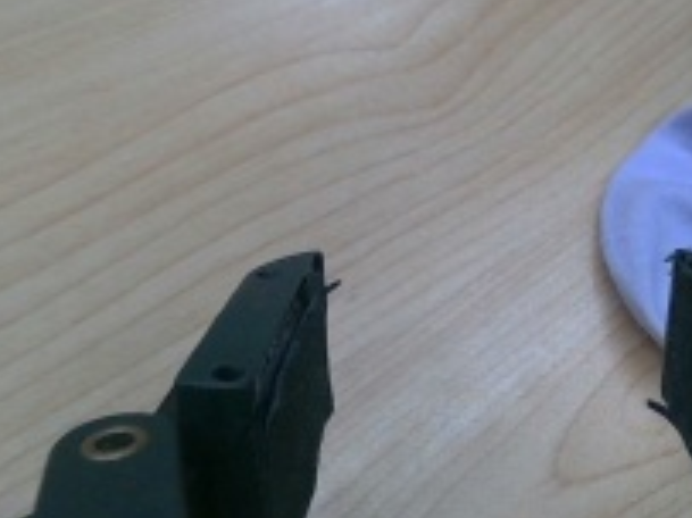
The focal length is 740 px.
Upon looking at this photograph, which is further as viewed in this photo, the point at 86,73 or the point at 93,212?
the point at 86,73

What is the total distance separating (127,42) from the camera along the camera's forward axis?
216 mm

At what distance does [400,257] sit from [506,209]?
0.097ft

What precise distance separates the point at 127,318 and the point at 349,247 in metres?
0.05

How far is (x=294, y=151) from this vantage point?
193 millimetres

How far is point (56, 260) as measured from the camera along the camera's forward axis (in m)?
0.18

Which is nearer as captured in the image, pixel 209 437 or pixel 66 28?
pixel 209 437

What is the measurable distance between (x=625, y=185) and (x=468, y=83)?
5.3cm

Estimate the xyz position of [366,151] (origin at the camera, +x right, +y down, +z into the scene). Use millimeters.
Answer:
(6, -28, 192)

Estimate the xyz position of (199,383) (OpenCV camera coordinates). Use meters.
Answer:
(-0.014, 0.012, 0.072)

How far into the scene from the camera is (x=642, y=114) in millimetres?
194

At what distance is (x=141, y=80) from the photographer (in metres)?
0.21

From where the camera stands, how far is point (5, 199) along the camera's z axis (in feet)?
0.62

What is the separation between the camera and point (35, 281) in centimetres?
17.7

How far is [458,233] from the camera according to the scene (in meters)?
0.18

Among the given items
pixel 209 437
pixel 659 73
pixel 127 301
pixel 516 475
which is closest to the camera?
pixel 209 437

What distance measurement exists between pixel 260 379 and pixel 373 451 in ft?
0.28

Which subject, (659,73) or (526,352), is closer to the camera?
(526,352)

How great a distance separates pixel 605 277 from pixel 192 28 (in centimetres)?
13.5

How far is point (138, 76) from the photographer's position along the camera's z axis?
209 mm

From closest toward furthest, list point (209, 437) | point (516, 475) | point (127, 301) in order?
point (209, 437)
point (516, 475)
point (127, 301)

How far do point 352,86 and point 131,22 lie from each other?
0.07 meters

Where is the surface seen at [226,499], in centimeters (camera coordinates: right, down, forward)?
(-1.1, 2.3, 7.2)
